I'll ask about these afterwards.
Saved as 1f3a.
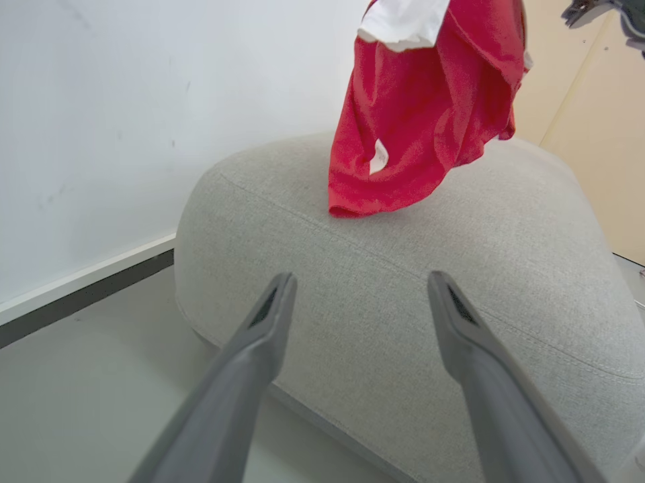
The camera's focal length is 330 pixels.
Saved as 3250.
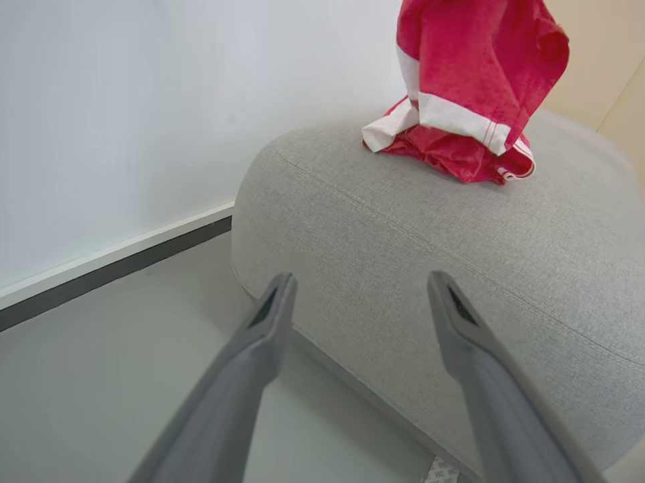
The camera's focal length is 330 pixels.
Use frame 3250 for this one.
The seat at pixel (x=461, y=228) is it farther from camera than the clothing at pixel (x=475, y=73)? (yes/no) Yes.
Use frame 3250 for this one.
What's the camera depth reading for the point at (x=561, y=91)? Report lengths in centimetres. 124.0
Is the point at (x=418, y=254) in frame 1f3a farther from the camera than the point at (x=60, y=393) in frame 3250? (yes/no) No.
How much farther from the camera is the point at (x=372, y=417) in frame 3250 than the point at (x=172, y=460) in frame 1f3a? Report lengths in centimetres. 44.1
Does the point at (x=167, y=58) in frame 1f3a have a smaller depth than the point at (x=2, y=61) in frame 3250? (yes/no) No.
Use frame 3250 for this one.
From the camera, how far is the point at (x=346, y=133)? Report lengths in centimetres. 44.6
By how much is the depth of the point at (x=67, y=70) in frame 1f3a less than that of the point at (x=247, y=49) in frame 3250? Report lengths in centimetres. 16.4
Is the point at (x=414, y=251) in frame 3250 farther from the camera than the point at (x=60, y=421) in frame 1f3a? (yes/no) No.
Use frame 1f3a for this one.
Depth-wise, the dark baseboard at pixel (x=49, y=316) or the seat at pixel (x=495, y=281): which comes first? seat
